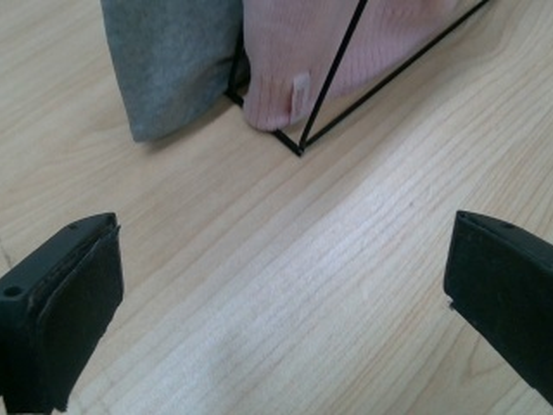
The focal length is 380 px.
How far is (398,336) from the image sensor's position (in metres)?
0.17

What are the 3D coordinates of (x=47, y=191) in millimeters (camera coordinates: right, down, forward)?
(-137, -10, 211)

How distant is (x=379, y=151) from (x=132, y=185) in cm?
14.2

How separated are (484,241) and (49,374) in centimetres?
9.1

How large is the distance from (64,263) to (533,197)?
0.700 ft

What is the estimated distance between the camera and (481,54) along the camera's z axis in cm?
24.4

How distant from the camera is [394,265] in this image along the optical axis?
0.608 feet

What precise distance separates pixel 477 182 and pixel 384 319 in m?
0.09

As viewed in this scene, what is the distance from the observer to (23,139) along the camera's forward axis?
0.754ft

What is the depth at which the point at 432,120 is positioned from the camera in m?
0.22

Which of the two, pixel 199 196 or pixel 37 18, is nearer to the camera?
pixel 199 196

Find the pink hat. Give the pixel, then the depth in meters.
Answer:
(324, 52), 0.179 meters

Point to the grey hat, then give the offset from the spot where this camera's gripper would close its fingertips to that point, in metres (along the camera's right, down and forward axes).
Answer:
[170,59], offset (-0.053, -0.082, 0.070)

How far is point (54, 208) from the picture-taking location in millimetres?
206

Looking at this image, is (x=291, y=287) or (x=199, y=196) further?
(x=199, y=196)

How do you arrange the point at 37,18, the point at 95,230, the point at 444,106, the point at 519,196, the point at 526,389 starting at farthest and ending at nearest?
1. the point at 37,18
2. the point at 444,106
3. the point at 519,196
4. the point at 526,389
5. the point at 95,230

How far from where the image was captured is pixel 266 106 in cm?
20.2

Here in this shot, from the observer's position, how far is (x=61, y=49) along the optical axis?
267 mm

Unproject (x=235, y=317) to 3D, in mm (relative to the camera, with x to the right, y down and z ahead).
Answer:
(-20, 52, 176)
